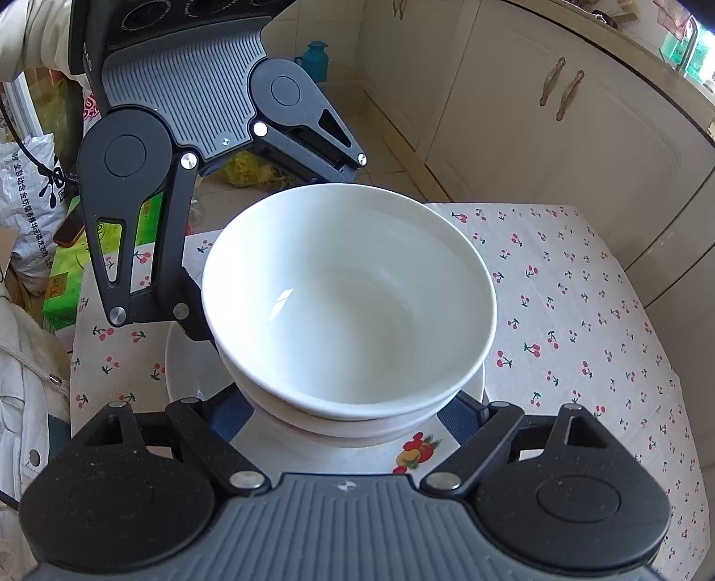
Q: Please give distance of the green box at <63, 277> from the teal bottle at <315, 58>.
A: 1326 millimetres
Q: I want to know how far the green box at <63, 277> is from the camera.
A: 447 millimetres
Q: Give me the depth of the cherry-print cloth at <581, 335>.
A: 261 millimetres
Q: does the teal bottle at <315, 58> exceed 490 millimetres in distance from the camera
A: yep
